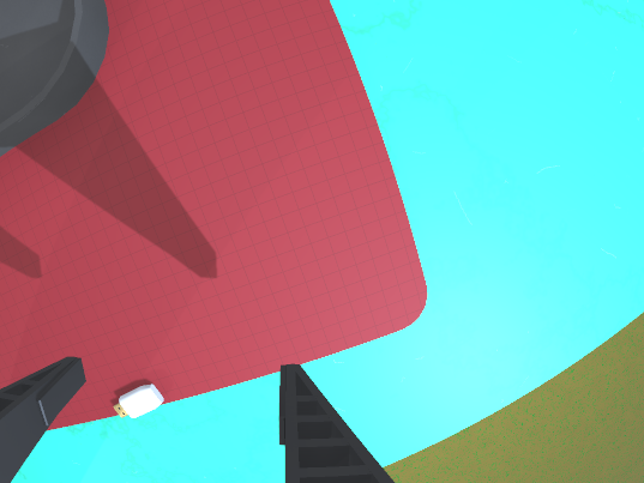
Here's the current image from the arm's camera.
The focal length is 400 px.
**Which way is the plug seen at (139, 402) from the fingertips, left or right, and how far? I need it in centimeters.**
Roughly 3.6 cm to the left for the plug seen at (139, 402).

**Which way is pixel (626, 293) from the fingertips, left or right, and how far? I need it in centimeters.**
Roughly 25.1 cm to the right for pixel (626, 293).

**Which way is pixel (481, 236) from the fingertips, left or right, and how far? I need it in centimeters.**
Roughly 13.5 cm to the right for pixel (481, 236).

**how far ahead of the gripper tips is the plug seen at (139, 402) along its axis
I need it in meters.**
Approximately 0.043 m.

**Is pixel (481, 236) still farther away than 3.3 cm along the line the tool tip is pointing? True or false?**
true

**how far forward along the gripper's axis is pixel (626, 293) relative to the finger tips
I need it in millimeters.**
Pixel (626, 293): 51 mm.

